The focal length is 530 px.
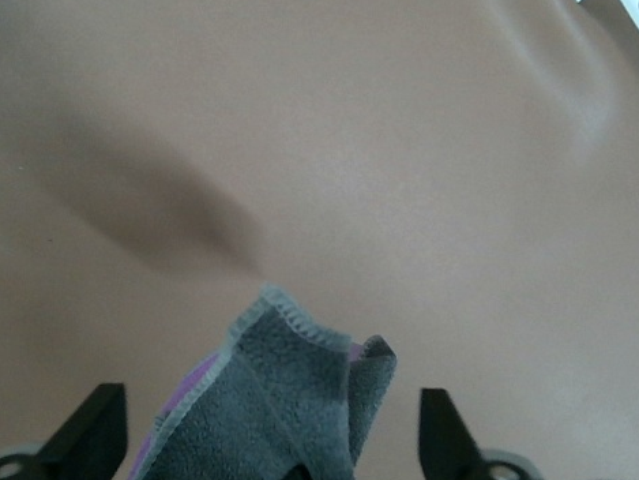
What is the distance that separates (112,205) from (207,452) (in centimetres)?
30.6

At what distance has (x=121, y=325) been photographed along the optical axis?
0.456 meters

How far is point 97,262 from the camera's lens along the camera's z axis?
43.2 cm

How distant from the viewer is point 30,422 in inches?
18.14

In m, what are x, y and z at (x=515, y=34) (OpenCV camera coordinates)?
(0.175, -0.183, 0.465)

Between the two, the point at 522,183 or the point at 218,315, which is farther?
the point at 522,183

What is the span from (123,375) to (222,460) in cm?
34.5

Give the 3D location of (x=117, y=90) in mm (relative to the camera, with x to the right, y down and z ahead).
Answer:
(-154, -114, 395)

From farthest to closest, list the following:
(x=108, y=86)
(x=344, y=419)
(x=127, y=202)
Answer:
(x=127, y=202) → (x=108, y=86) → (x=344, y=419)

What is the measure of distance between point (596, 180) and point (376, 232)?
0.242m

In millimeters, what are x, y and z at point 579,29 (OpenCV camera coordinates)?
(237, -192, 476)

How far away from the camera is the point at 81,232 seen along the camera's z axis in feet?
1.381

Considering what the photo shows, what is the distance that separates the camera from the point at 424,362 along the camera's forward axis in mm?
556

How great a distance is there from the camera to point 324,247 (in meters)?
0.485

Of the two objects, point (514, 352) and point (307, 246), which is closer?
point (307, 246)

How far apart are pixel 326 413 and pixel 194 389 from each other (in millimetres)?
40

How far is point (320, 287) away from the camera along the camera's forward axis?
0.496m

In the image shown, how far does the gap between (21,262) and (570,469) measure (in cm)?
66.5

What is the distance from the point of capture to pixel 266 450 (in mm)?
161

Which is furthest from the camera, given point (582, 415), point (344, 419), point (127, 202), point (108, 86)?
point (582, 415)

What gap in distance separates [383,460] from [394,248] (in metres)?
0.241

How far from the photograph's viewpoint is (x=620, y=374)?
0.646m

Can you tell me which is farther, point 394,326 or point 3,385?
point 394,326
